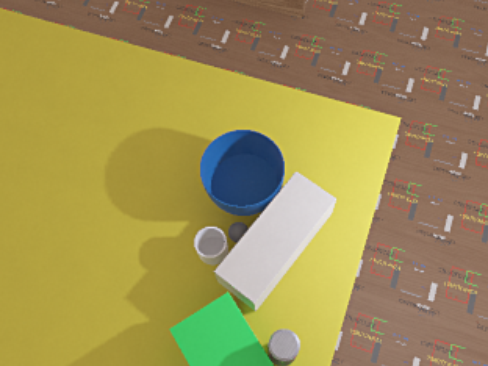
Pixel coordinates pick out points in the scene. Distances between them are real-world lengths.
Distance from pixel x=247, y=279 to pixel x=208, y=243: 152mm
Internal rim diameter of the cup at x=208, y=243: 57mm
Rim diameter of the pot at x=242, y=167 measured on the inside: 166mm
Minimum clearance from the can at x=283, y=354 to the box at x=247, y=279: 66mm
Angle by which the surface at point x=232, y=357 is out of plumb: 90 degrees
